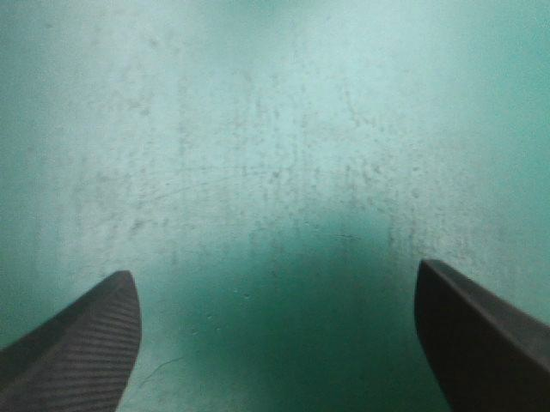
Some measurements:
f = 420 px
[request] How far into the scene is point (x=369, y=157), counting from the camera?
[reply] 371 millimeters.
[request] Next, the distance between point (x=259, y=383) and point (x=546, y=170).
[reply] 361 millimeters.
[request] Please tell me the depth of point (x=259, y=383) as seen from the camera.
[reply] 287 millimeters.
[request] As seen in the photo, which lies farther from the camera: point (x=311, y=190) or point (x=546, y=170)?
[reply] Point (x=546, y=170).
[request] Which one is more distant from the lens: point (x=76, y=212) or point (x=394, y=35)?
[reply] Point (x=394, y=35).
[request] Point (x=34, y=51) — depth?
[reply] 262 millimeters.
